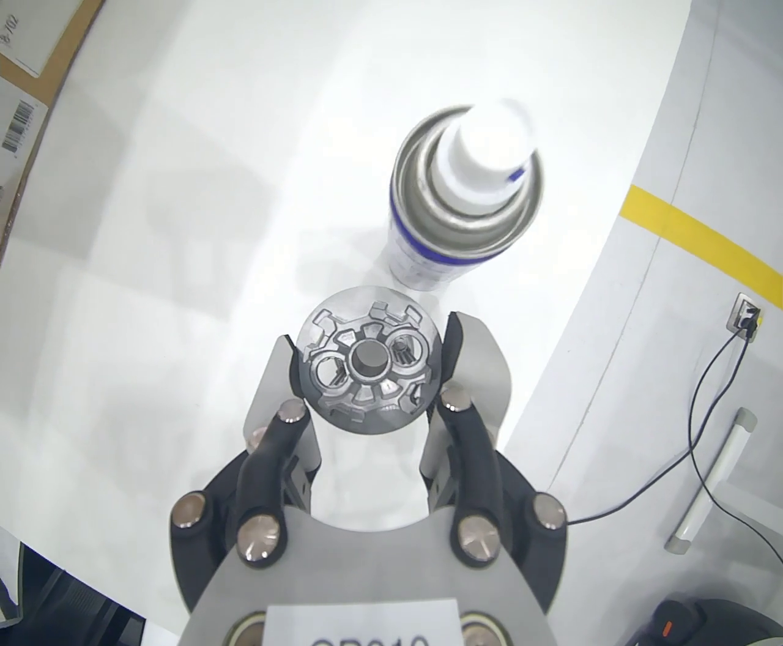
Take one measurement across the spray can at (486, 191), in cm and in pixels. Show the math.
Actual size ≈ 4.3 cm
Edge pixels: (389, 206), (542, 183)
Apparent size = √((542 - 389)² + (206 - 183)²) = 155 px
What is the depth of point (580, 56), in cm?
16.4
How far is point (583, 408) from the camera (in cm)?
76.6
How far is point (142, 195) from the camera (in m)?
0.179
